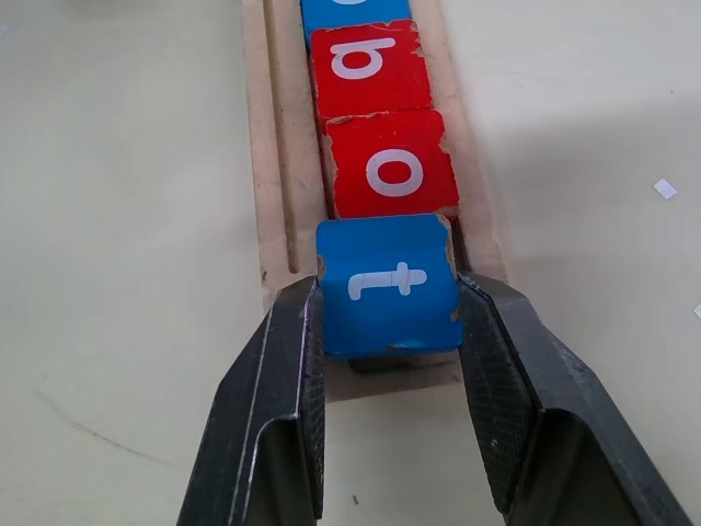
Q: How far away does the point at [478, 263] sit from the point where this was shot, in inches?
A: 4.4
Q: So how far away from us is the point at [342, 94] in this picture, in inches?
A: 4.6
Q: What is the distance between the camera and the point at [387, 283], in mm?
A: 95
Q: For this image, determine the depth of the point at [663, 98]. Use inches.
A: 5.2
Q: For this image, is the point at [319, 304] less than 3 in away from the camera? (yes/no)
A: no
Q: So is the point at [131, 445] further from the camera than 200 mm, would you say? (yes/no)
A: no
